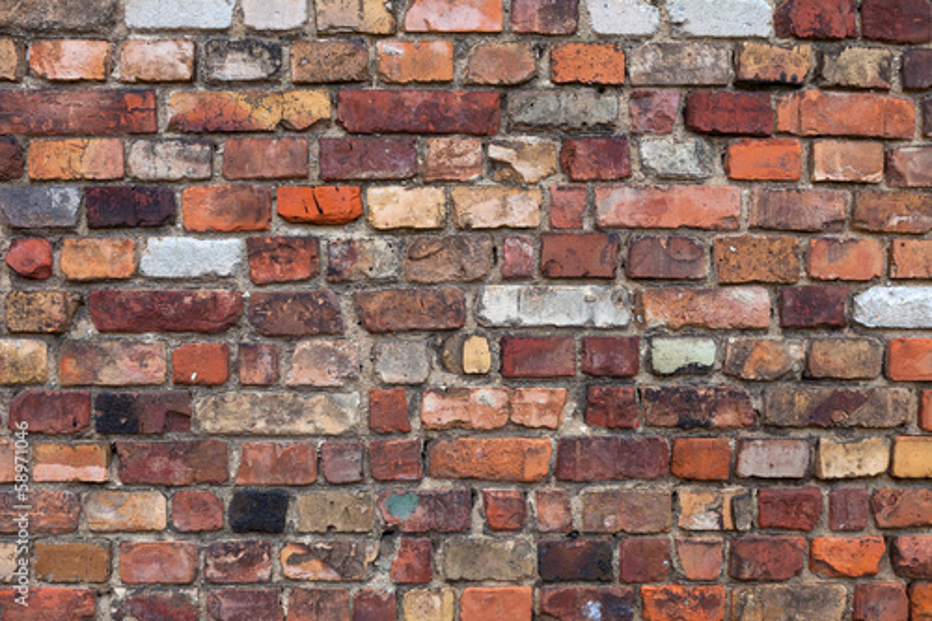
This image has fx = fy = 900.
<question>Estimate how far from the lens the orange brick near <77, 159> is. (in m) Round it. Answer in a sentence.</question>
<answer>From the viewpoint of this photo, the orange brick near <77, 159> is 1.4 m away.</answer>
<question>Tell me the distance from the viewpoint to the brick near <278, 413>. (in m) Round it. Answer in a sentence.</question>
<answer>From where the picture was taken, the brick near <278, 413> is about 1.4 m away.</answer>
<question>Estimate the distance from the camera to point <729, 69>. (in m) Round it. Answer in a sentence.</question>
<answer>Seen from the camera, point <729, 69> lies at a depth of 1.4 m.</answer>
<question>How much distance separates the camera from point <493, 185>? (in m) Round it. Answer in a sentence.</question>
<answer>The camera is separated from point <493, 185> by 1.4 m.</answer>
<question>does point <120, 317> exceed 0.7 m in distance from the camera</question>
<answer>yes</answer>
